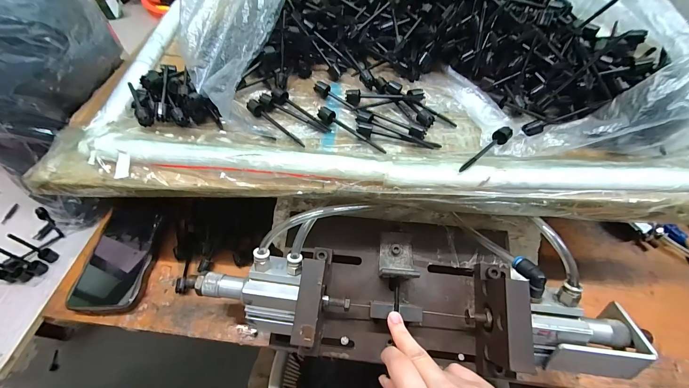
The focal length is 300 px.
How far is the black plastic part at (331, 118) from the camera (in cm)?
30.6
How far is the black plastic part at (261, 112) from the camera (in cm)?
31.5
